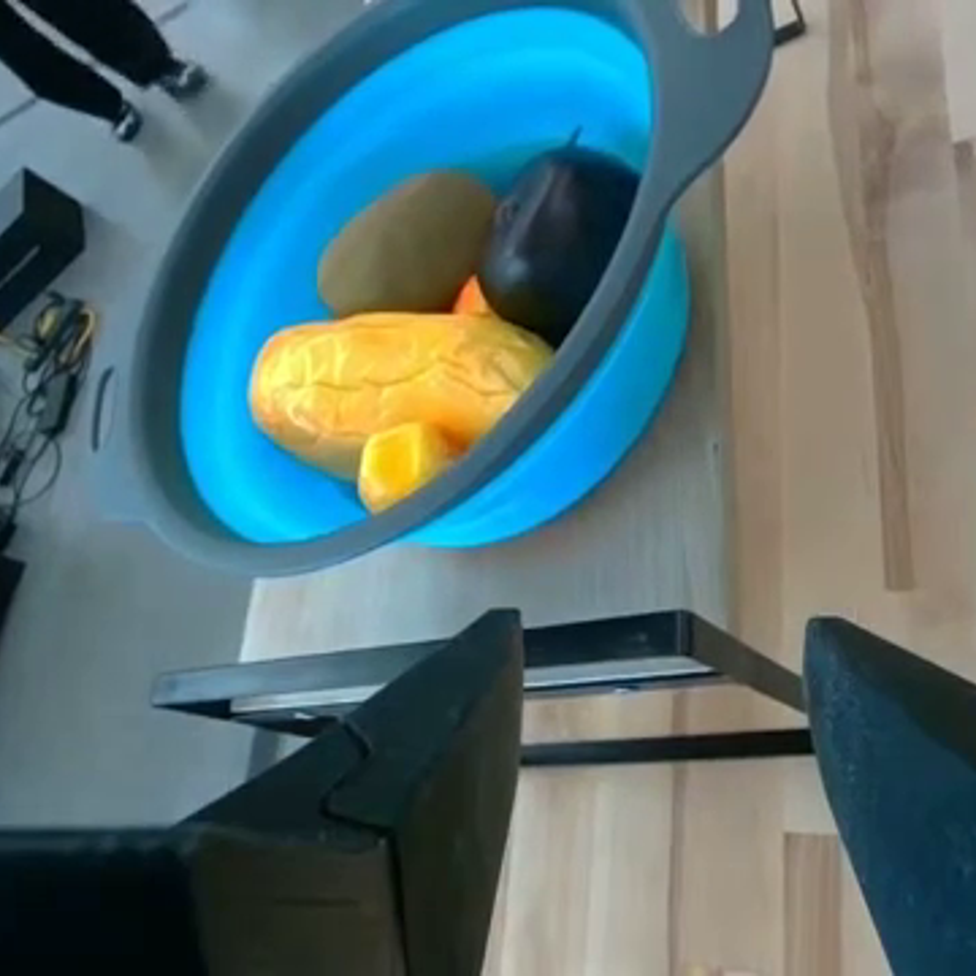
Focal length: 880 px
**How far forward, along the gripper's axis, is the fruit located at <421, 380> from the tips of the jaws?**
The fruit located at <421, 380> is 14.5cm ahead.

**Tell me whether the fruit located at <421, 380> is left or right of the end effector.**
That's left.

